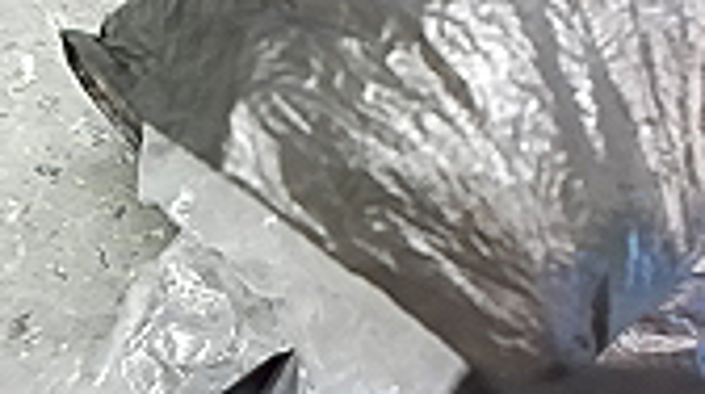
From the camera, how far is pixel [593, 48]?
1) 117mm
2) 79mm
1) 117mm
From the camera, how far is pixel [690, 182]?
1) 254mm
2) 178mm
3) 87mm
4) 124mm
4) 124mm
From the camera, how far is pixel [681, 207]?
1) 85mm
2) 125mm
2) 125mm
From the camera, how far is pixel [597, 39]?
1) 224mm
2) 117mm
2) 117mm
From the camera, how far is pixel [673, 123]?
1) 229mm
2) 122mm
2) 122mm
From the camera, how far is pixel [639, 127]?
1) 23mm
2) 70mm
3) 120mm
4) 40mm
3) 120mm
